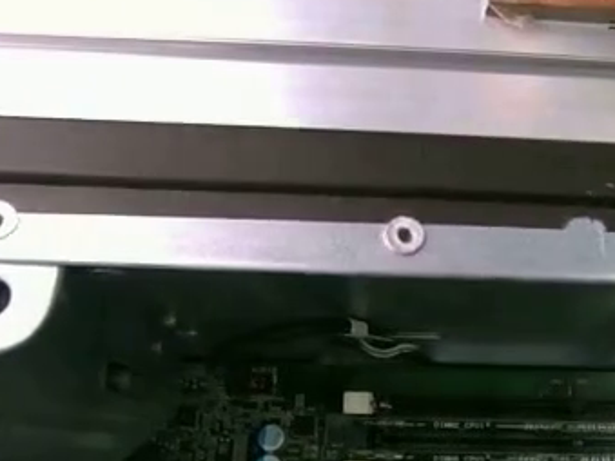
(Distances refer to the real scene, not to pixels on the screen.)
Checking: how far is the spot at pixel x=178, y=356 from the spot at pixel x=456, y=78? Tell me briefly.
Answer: Just about 6.3 in.
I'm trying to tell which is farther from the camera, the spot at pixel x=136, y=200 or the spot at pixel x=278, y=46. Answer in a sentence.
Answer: The spot at pixel x=278, y=46 sits farther back.
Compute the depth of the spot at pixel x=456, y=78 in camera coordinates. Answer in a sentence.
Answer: It's 11.1 in away.
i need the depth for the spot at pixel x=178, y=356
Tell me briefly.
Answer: 7.5 in from the camera.
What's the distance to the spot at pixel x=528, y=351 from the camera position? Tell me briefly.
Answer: Looks like 8.4 in.
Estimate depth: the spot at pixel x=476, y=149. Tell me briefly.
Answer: 3.6 in from the camera.
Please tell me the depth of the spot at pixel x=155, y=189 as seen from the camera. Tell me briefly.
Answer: Roughly 3.7 in from the viewpoint.
